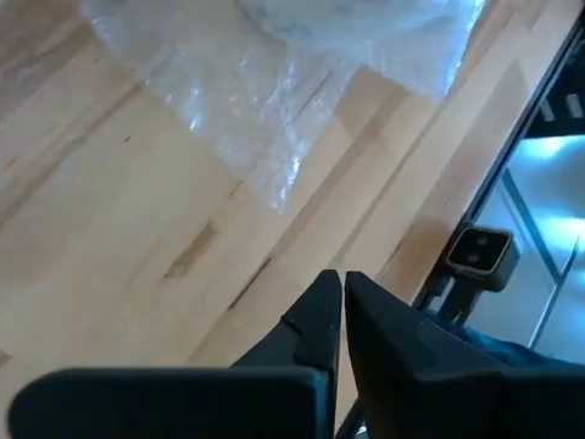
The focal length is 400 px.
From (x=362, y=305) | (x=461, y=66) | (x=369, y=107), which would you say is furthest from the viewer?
(x=461, y=66)

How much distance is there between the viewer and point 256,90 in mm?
241

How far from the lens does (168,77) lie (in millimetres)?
214

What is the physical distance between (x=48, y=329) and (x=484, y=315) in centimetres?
194.1

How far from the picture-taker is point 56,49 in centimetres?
18.6

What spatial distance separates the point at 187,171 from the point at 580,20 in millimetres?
528

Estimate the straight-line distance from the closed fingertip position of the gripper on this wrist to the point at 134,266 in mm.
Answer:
140

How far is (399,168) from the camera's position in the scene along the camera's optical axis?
12.25 inches

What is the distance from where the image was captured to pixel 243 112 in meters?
0.238

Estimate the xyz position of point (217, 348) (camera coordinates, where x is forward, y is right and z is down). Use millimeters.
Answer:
(238, -45, 77)

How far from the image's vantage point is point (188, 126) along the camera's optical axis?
22.1 centimetres

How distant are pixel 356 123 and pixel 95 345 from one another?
214 mm

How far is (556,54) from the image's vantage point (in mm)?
436

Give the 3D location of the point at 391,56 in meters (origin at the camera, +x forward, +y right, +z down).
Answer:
(0.300, 0.076, -0.125)

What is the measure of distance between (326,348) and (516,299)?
7.339ft

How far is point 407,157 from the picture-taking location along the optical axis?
1.035 ft

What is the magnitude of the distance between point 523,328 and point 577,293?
0.647m

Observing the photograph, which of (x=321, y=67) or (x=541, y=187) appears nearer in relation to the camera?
(x=321, y=67)

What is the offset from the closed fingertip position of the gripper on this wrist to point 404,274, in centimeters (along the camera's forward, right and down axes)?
(21.2, 7.7, 2.6)

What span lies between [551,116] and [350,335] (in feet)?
2.328

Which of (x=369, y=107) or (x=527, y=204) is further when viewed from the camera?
(x=527, y=204)

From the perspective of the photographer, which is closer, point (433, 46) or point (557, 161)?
point (433, 46)

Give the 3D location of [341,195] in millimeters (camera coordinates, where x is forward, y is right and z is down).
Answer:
(282, 36, -17)

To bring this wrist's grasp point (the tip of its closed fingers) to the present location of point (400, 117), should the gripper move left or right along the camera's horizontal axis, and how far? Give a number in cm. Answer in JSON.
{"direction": "right", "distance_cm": 7.0}

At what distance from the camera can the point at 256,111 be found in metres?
0.242

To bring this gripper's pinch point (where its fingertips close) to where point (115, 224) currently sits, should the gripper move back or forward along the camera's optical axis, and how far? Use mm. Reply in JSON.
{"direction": "forward", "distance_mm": 95}

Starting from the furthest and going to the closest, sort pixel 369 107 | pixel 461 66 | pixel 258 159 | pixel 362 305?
pixel 461 66
pixel 369 107
pixel 258 159
pixel 362 305
